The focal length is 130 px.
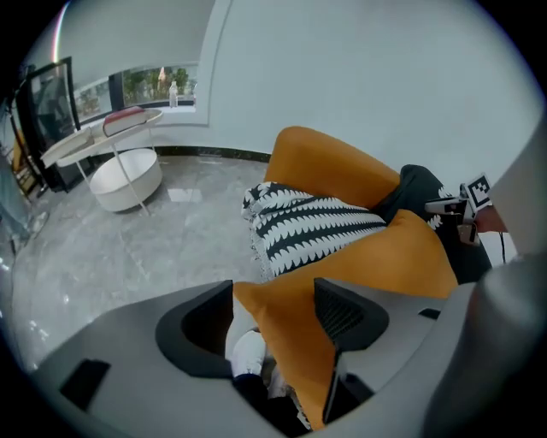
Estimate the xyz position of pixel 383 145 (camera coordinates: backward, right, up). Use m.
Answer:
(-0.610, 0.681, 0.476)

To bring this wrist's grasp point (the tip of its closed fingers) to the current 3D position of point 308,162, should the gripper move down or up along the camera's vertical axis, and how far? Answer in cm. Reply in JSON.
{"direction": "up", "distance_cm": 18.2}

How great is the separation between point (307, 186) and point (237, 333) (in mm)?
613

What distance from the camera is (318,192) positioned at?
1.160 ft

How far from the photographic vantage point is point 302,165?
0.908ft

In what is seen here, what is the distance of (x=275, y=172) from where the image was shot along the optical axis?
0.299 meters

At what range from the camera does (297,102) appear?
0.774 metres

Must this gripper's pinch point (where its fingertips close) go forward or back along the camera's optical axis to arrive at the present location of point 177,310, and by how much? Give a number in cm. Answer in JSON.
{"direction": "back", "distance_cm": 6.8}

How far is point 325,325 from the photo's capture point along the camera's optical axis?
7.4 centimetres

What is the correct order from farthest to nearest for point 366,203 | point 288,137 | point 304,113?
point 304,113 > point 366,203 > point 288,137

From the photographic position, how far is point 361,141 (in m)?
0.714

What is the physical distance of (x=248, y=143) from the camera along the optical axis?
3.259ft

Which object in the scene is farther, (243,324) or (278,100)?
(278,100)

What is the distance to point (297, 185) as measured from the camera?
321mm

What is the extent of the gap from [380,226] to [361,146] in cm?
66.4

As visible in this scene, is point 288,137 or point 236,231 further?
point 236,231

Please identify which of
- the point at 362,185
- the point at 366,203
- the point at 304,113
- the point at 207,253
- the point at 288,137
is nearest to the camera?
the point at 288,137

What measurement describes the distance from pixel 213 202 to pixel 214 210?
68 mm

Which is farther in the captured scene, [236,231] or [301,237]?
[236,231]

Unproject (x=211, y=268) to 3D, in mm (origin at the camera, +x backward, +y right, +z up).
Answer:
(-532, -290, -218)

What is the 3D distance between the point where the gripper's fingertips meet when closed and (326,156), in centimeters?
26.8

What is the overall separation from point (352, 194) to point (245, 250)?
20.89 inches

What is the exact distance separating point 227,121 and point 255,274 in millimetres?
1064

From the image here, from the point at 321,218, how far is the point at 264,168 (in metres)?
0.948

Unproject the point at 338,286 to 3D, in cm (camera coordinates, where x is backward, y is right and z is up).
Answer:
(-6.8, 3.7, -4.0)

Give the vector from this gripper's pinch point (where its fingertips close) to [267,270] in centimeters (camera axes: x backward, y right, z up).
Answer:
(-21.1, -3.0, -7.7)

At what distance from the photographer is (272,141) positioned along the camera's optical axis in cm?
102.1
